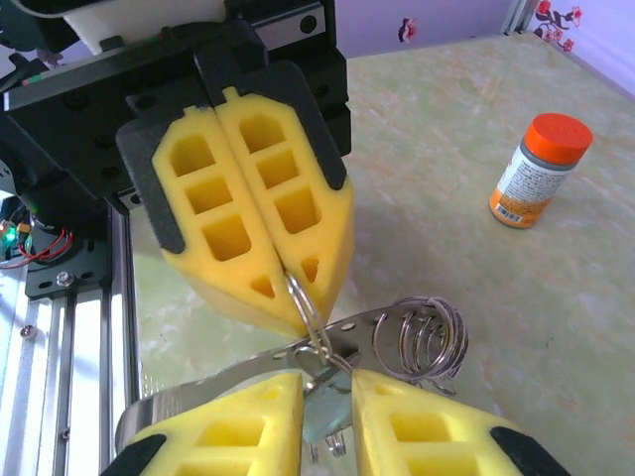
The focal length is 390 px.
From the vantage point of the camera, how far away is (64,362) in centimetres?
31.0

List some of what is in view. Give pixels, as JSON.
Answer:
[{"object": "flat bright metal strip", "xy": [237, 372]}]

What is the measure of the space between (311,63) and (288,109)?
4.5cm

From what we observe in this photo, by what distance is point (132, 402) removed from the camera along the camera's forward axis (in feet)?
0.965

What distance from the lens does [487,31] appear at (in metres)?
0.761

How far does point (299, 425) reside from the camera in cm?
8.0

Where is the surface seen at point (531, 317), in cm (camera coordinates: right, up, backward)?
(19.0, -7.1, -34.5)

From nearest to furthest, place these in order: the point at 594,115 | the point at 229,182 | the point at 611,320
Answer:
1. the point at 229,182
2. the point at 611,320
3. the point at 594,115

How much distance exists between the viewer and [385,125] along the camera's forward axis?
1.676 ft

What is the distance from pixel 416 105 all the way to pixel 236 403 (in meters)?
0.536

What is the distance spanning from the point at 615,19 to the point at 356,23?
0.402 meters

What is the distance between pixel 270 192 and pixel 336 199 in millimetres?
17

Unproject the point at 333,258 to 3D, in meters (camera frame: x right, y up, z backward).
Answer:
(0.003, -0.005, -0.098)

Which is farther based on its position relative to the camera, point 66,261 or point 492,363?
point 66,261

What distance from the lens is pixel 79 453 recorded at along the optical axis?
0.892 feet

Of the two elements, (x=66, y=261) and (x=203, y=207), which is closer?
(x=203, y=207)

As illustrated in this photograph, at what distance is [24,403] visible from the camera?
29.0 cm

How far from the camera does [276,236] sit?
97mm
